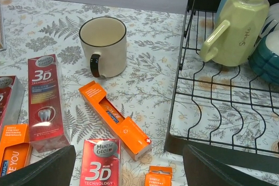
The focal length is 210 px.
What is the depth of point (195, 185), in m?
0.121
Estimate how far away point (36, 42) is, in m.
0.507
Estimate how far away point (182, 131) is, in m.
0.372
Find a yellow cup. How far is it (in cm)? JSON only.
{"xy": [234, 27], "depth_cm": 35.6}
